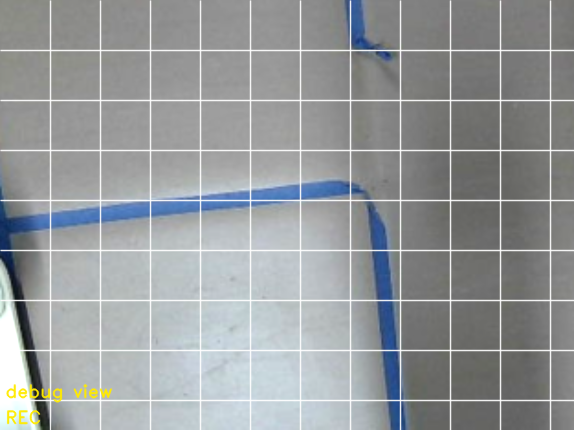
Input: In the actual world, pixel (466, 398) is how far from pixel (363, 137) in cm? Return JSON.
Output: {"value_cm": 18.2}
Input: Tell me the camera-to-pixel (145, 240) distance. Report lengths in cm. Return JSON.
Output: {"value_cm": 46.2}
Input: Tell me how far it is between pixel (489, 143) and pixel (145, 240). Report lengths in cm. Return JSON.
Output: {"value_cm": 22.7}
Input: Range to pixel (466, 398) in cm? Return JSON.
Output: {"value_cm": 44.4}
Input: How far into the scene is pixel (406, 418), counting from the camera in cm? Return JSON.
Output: {"value_cm": 45.0}
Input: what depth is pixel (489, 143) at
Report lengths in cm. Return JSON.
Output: {"value_cm": 43.3}
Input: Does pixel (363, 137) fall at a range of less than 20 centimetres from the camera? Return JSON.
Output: {"value": false}
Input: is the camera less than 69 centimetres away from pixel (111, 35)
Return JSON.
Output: {"value": true}
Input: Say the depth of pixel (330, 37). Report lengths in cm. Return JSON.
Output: {"value_cm": 44.1}
